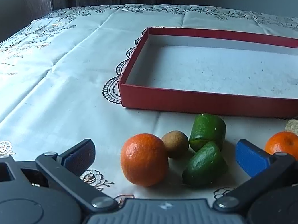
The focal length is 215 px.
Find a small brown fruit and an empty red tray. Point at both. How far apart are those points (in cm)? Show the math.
Small brown fruit: pixel (175, 144), depth ≈ 18.4 cm
Empty red tray: pixel (228, 105), depth ≈ 22.7 cm
Difference across the image ≈ 6.8 cm
Depth difference = 22.7 - 18.4 = 4.3 cm
Straight-line distance = √(difference across the image² + depth difference²) = √(6.8² + 4.3²) = 8.0 cm
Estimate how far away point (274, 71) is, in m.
0.32
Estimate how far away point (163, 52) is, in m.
0.37
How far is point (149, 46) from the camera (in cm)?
38.3
